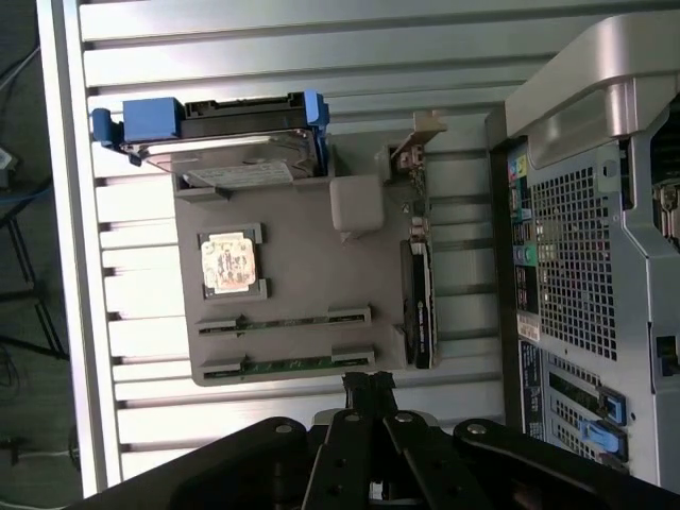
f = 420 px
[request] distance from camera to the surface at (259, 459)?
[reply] Around 9.1 centimeters.
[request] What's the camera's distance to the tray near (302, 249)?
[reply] Around 36.1 centimeters.
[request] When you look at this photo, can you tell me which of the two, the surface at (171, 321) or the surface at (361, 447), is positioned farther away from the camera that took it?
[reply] The surface at (171, 321).
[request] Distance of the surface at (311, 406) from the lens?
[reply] Around 37.3 centimeters.
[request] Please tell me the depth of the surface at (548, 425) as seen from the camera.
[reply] Around 35.2 centimeters.
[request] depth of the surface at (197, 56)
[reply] Around 36.7 centimeters.
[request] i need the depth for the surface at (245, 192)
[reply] Around 36.0 centimeters.
